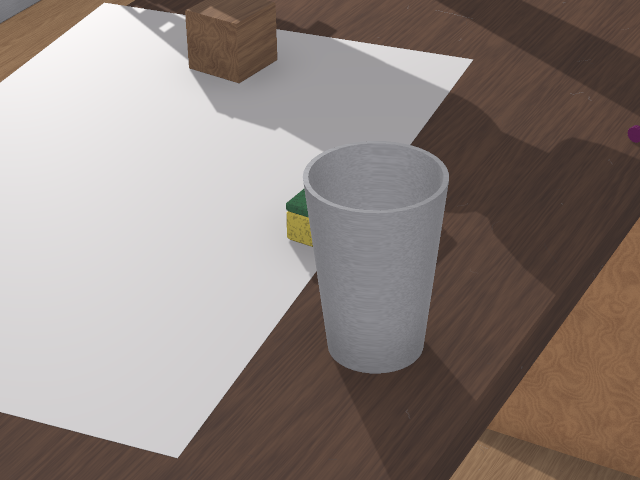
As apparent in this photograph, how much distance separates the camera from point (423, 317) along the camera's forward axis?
0.873 m

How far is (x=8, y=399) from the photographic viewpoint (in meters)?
0.865

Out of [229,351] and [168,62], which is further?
[168,62]

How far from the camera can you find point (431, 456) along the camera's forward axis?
0.817m

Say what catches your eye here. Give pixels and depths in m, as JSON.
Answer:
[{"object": "cube", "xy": [231, 37], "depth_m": 1.183}]

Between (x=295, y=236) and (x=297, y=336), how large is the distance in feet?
0.341

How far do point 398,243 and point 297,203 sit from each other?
0.176 meters

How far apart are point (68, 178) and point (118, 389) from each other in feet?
0.826

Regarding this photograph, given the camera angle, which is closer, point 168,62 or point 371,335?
point 371,335

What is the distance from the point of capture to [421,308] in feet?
2.839

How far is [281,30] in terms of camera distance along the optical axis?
128.5 cm

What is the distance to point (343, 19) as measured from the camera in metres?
1.303

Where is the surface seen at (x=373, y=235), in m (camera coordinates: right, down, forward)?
(0.029, -0.002, 0.818)

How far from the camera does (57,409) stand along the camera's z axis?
856mm

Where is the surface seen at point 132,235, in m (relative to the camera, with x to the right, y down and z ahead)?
(-0.124, -0.003, 1.012)

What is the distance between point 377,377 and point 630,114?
37.7 centimetres

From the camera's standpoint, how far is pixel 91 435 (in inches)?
32.92

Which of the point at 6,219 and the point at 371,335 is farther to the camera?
the point at 6,219
